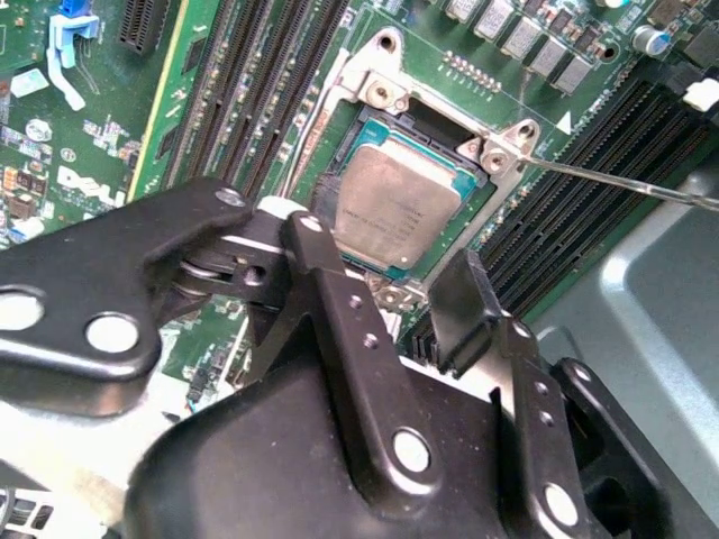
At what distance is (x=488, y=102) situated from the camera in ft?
0.479

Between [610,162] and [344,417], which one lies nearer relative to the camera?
[344,417]

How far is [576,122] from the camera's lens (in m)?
0.150

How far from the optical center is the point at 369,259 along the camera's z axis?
176 millimetres

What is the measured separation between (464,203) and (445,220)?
0.010m

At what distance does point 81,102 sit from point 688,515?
184 millimetres

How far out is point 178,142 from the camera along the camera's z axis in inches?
5.95

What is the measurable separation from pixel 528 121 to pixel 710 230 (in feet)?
0.243

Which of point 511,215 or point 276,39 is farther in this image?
point 511,215

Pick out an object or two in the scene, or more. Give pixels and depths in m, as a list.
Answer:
- thin metal rod (629, 185): 0.113 m
- cpu (399, 207): 0.159 m

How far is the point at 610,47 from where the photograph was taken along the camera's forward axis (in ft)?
0.446

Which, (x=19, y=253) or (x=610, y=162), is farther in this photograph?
(x=610, y=162)

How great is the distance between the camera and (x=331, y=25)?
0.132m

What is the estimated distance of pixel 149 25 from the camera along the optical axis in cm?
12.7

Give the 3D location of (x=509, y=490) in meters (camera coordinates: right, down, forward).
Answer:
(0.024, 0.035, 0.070)

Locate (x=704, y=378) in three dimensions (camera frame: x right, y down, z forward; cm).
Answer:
(10.6, 3.4, 13.4)

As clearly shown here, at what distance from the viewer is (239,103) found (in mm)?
145

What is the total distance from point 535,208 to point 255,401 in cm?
13.7
